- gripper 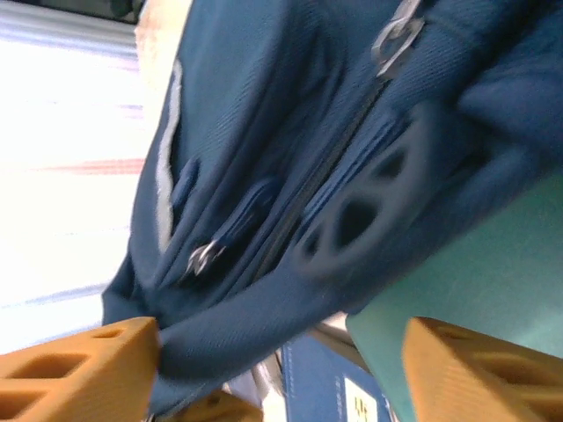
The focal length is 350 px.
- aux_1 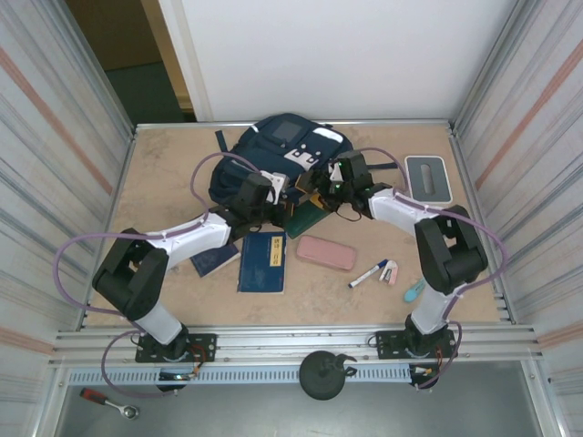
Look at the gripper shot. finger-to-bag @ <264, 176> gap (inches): 2.2
